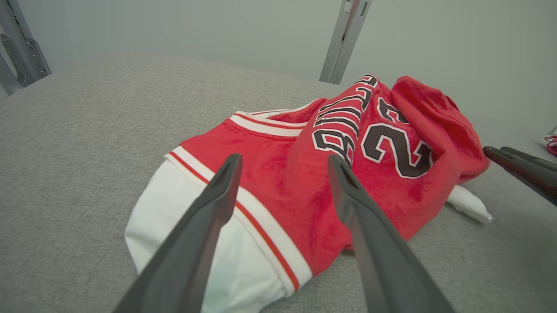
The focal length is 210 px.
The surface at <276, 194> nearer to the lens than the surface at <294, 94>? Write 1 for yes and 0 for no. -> 1
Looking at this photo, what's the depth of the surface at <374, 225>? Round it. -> 3in
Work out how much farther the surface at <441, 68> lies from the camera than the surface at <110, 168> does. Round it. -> 20in
